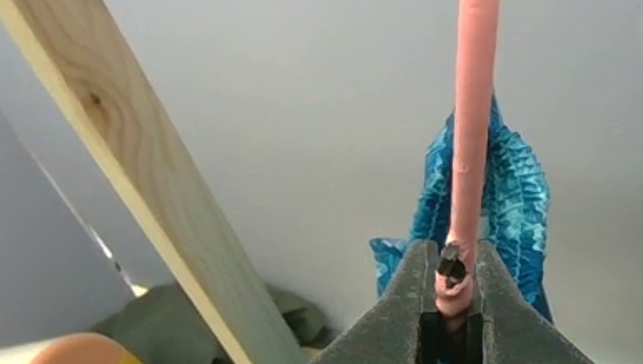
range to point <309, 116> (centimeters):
61.0
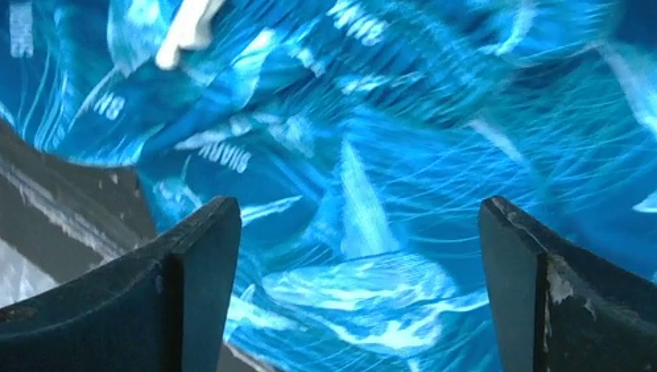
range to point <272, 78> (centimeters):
20.7
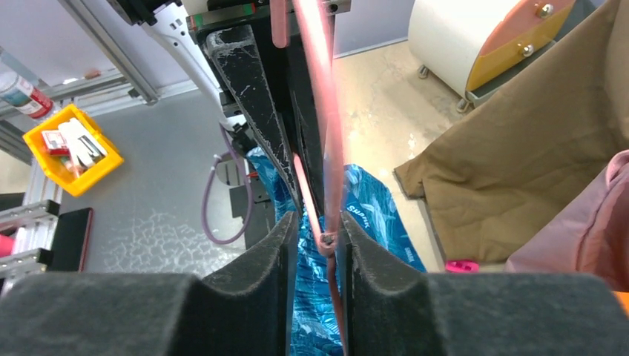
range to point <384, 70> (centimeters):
75.8
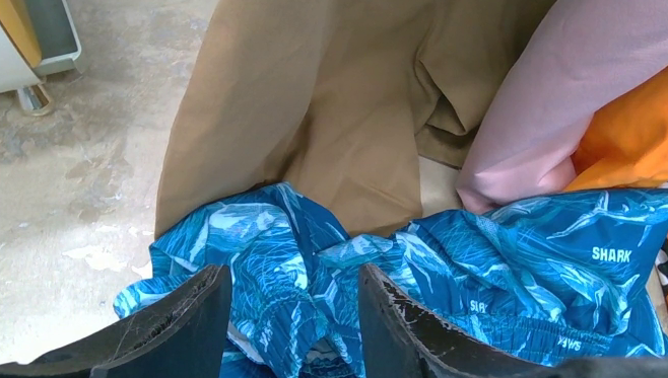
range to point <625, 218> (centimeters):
30.4
